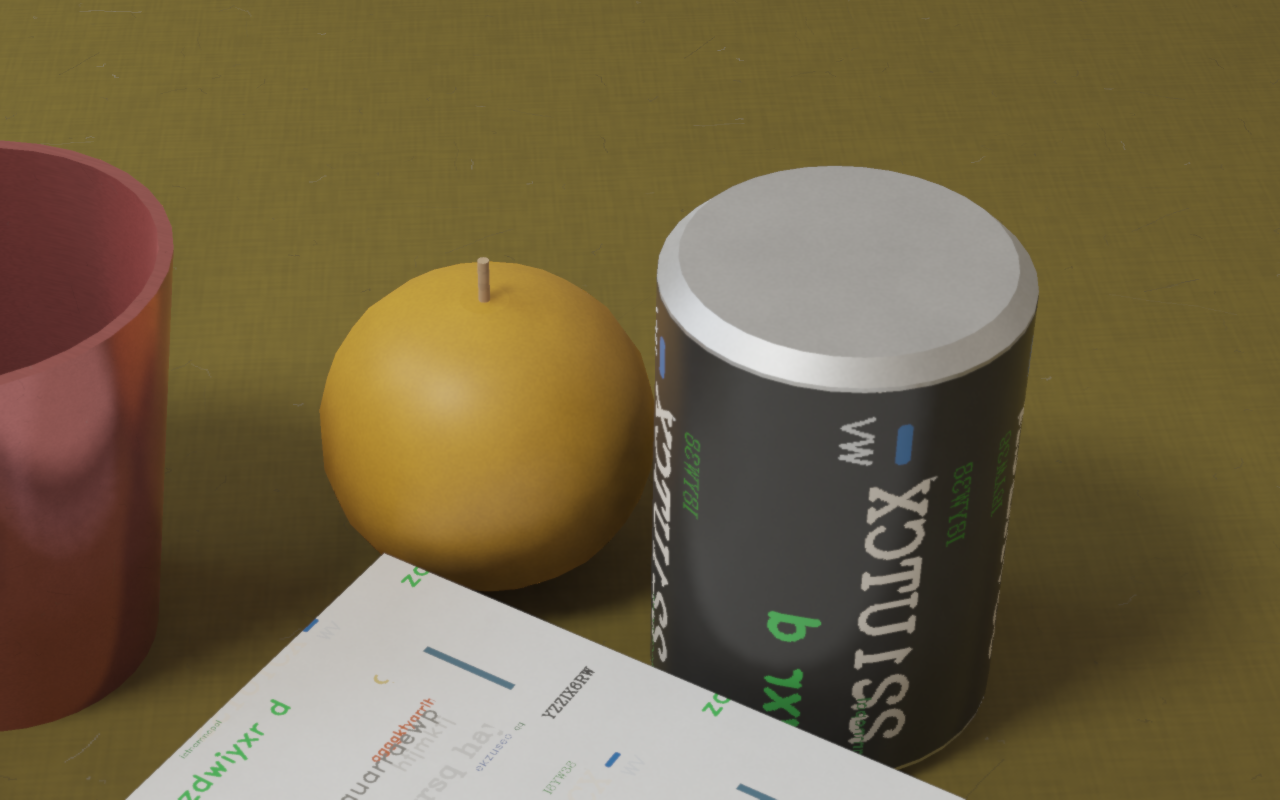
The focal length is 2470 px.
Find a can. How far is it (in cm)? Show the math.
Position in the image: (838, 452)
Edge pixels: (789, 724), (863, 167)
Size in pixels = √((863 − 789)² + (724 − 167)²) = 562 px
True size ≈ 11.4 cm
Distance = focal length × true size ÷ size in pixels = 2470 × 11.4 ÷ 562 = 50.1 cm
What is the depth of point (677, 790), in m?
0.478
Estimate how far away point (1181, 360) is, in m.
0.638
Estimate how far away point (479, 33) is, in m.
0.771
